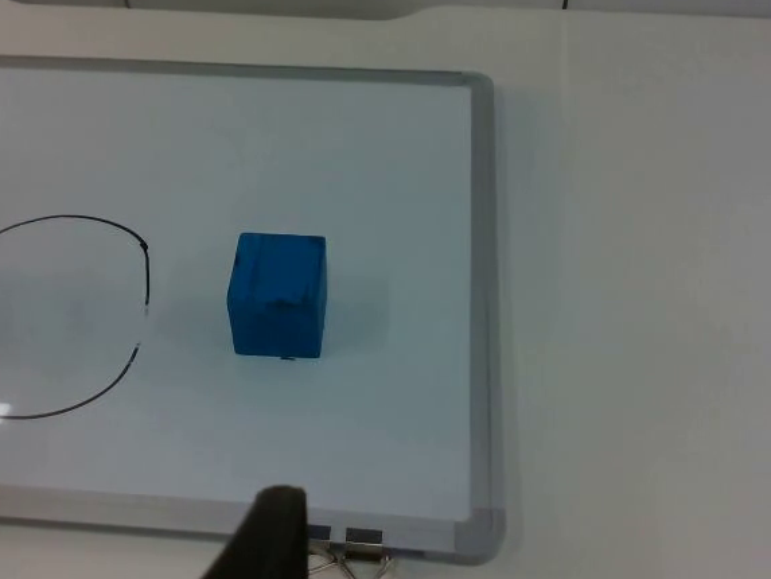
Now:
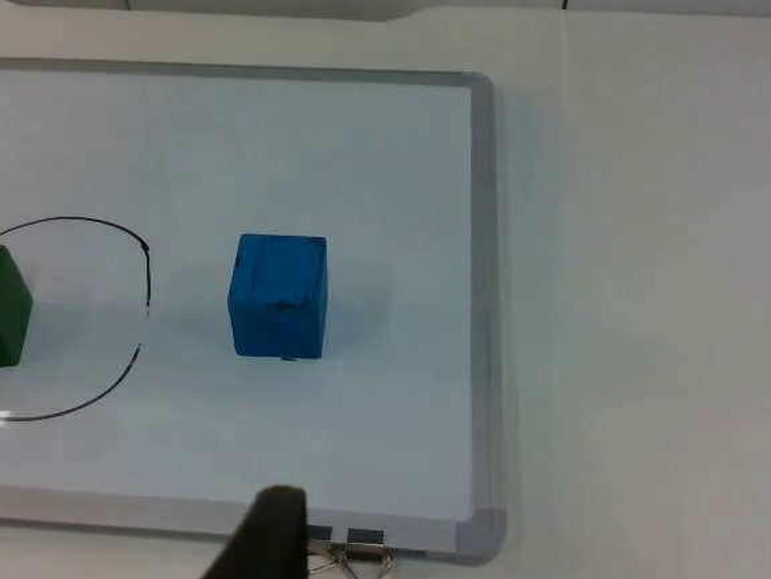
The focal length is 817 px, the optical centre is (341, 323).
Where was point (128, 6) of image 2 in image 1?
[128, 4]
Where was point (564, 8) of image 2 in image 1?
[564, 8]
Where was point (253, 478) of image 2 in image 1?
[252, 477]
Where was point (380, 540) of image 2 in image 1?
[378, 540]
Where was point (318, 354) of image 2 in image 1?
[317, 354]
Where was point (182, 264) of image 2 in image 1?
[181, 263]
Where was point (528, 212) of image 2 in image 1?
[527, 212]
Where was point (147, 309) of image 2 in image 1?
[145, 307]
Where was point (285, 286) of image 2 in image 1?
[284, 285]
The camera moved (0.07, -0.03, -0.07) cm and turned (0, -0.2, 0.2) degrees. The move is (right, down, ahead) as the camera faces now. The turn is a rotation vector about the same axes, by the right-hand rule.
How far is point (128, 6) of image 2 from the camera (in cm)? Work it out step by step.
Same point in image 1: (128, 4)
Lens distortion: small
With the camera's turn undone = (128, 4) rotated by (0, 0.2, -0.2) degrees = (130, 5)
Parallax in x = 130 - 128 = 2 px, too small to triangulate
Estimated depth ≈ 75.6 cm
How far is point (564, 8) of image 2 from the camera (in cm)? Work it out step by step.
Same point in image 1: (564, 8)
Lens distortion: small
With the camera's turn undone = (564, 8) rotated by (0, 0.2, -0.2) degrees = (566, 7)
Parallax in x = 566 - 564 = 2 px, too small to triangulate
Estimated depth ≈ 70.4 cm
